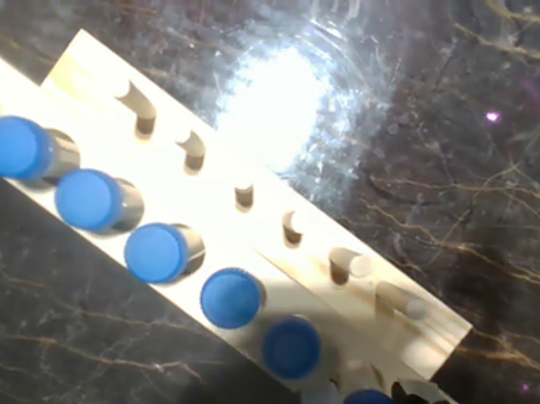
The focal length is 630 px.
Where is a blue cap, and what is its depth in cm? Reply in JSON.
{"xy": [16, 140], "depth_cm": 20.5}
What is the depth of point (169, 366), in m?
0.331
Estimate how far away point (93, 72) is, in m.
0.308
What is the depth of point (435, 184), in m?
0.319
